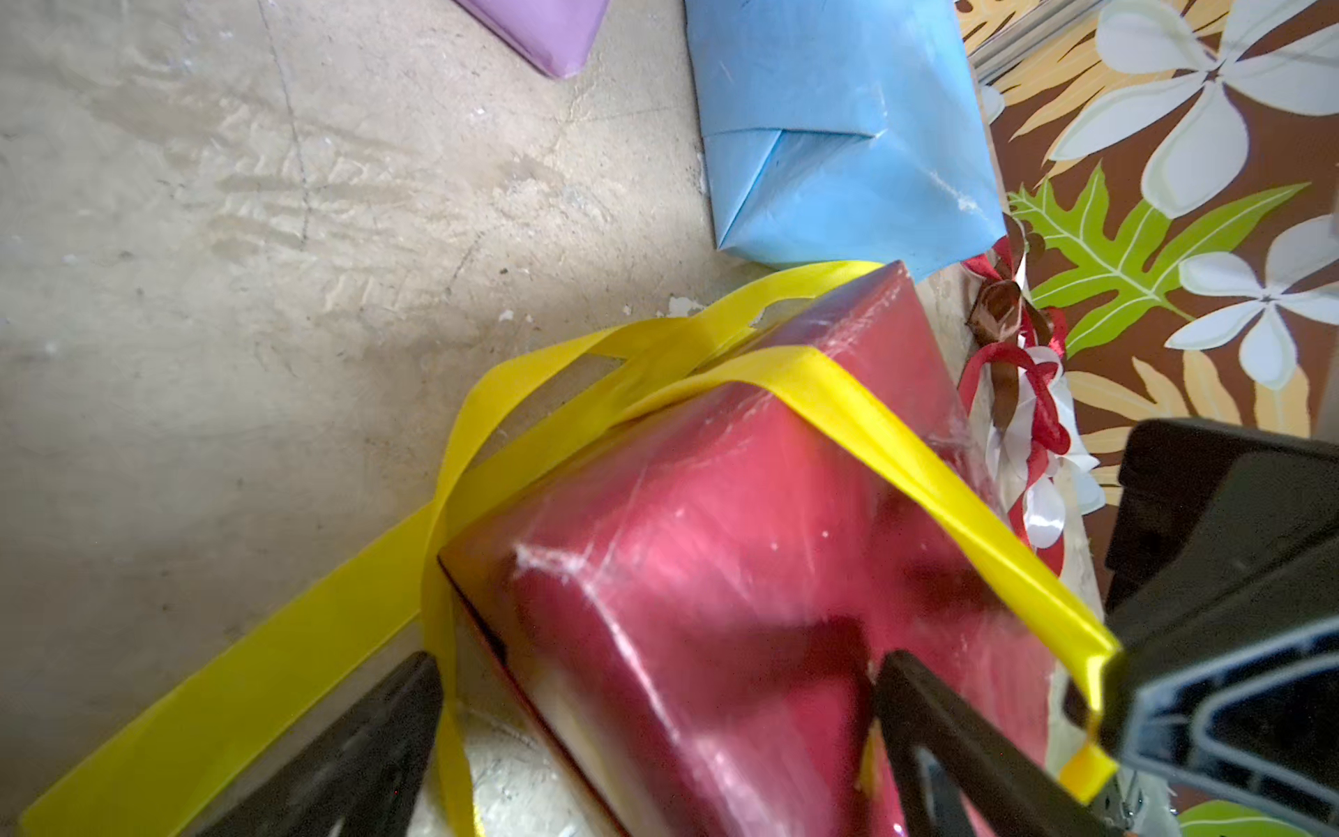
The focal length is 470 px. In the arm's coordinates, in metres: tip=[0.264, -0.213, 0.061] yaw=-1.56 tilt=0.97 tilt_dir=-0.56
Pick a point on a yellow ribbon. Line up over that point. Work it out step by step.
Yellow ribbon: at (835, 392)
Where the gripper would land: (666, 679)
Gap right in the picture: about 0.015 m
Gap up in the picture: about 0.051 m
Picture right, in the arm's axes = (cos(yaw), sin(yaw)) = (cos(-1.56), sin(-1.56)) = (0.011, -1.000)
Picture up, in the arm's axes = (-sin(yaw), cos(yaw)) = (1.000, 0.011)
Move = gap right * picture right + gap up * picture up = 0.015 * (0.011, -1.000) + 0.051 * (1.000, 0.011) = (0.051, -0.014) m
New position = tip + move = (0.264, -0.213) + (0.051, -0.014) = (0.315, -0.227) m
Distance to move = sqrt(0.051^2 + (-0.014)^2) = 0.053 m
Lined up before the move (within 0.02 m)? 0.053 >= 0.02, so no
